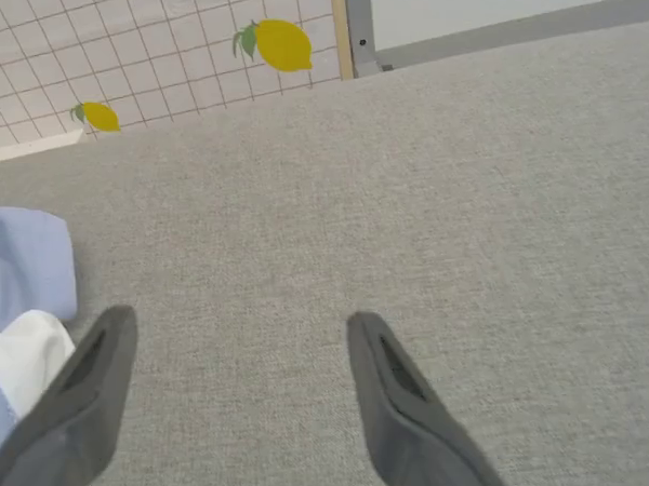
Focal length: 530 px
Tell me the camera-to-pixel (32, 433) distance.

around 6.9 cm

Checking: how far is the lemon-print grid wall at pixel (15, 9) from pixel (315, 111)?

around 67.4 cm

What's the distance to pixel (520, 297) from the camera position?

around 22.9 cm

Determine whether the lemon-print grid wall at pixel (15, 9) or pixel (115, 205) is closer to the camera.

pixel (115, 205)

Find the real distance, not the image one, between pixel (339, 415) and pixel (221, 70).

around 78.9 cm

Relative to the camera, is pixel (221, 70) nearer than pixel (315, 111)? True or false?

false

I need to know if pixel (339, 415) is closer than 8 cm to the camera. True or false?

false

